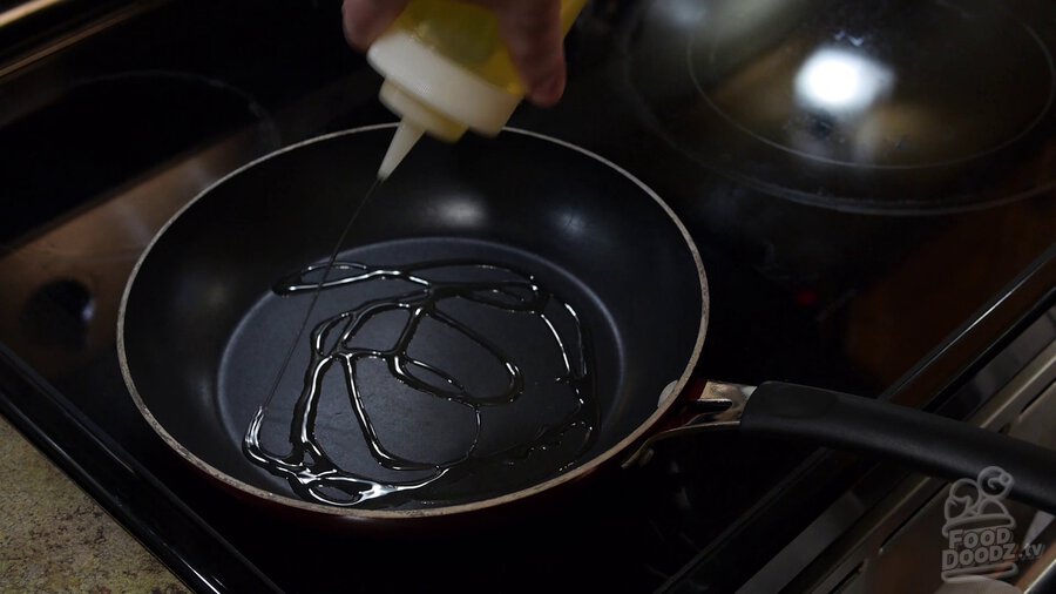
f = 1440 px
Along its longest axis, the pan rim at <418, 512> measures 23.5 cm.
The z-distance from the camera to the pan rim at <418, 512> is 56.9 cm.
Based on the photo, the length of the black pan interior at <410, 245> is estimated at 29.7 cm.
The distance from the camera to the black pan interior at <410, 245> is 79.3 cm.
